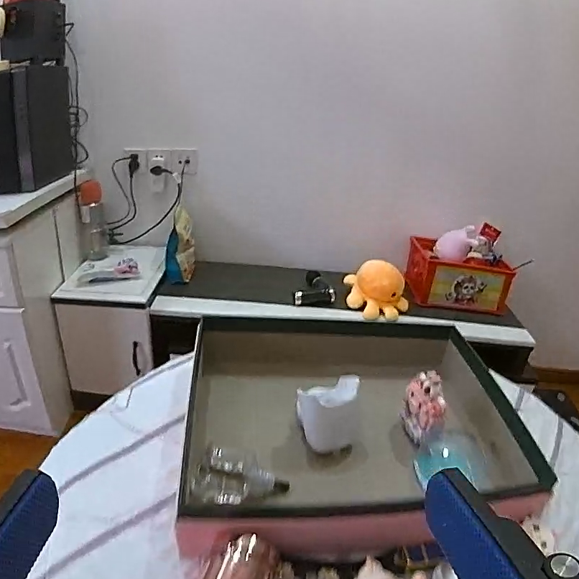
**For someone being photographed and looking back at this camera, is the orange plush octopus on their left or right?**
left

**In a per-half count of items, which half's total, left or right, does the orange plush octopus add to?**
right

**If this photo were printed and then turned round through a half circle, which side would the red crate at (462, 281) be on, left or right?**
left

